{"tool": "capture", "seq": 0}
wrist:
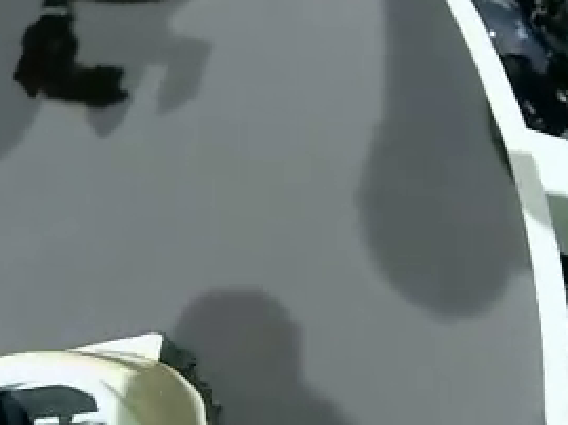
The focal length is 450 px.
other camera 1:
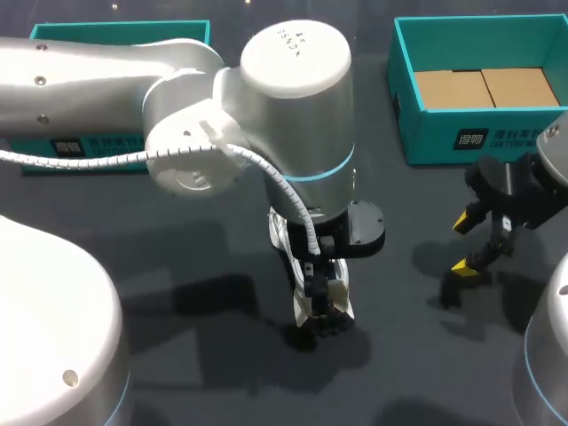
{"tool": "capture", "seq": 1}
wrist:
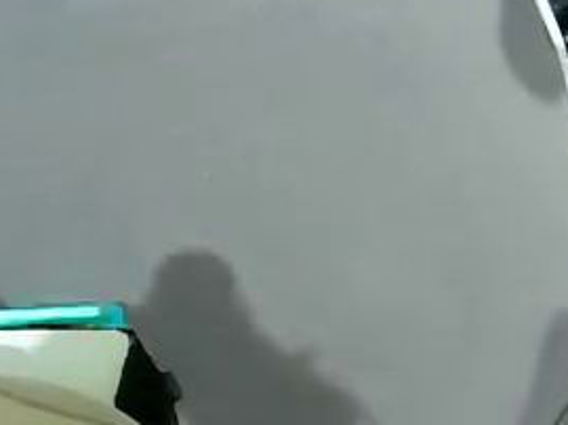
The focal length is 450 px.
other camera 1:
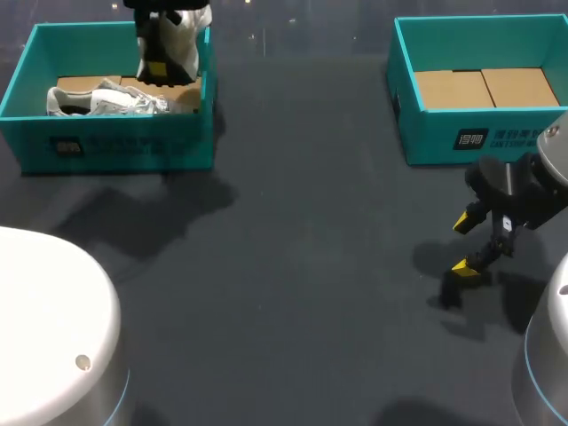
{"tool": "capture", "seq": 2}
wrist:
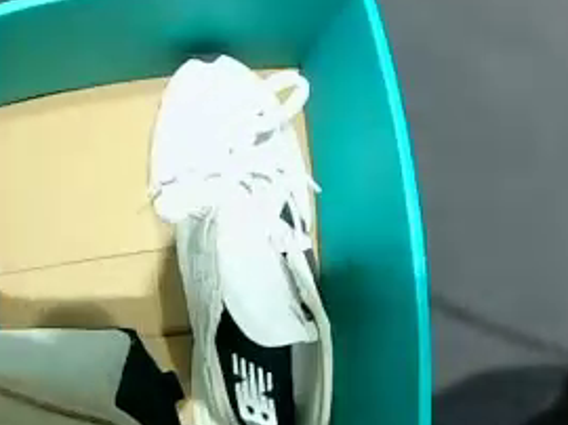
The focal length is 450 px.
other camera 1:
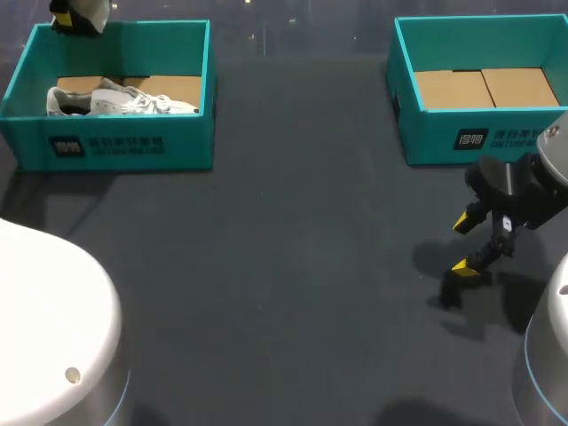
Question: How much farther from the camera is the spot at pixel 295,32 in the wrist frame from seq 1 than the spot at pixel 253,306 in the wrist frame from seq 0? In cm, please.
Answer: 19.6 cm

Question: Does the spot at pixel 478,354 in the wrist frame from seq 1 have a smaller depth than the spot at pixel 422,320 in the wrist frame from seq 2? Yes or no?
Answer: no

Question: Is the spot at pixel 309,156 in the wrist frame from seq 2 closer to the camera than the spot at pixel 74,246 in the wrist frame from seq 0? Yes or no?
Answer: no

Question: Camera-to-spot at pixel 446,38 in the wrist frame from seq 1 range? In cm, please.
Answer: 50.3 cm

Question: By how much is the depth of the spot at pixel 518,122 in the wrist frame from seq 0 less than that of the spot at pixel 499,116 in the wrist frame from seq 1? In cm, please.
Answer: 13.6 cm

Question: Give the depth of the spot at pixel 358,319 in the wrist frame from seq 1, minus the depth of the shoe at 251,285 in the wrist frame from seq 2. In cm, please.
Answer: 17.0 cm

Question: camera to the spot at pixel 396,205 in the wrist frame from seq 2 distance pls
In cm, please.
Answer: 24.3 cm

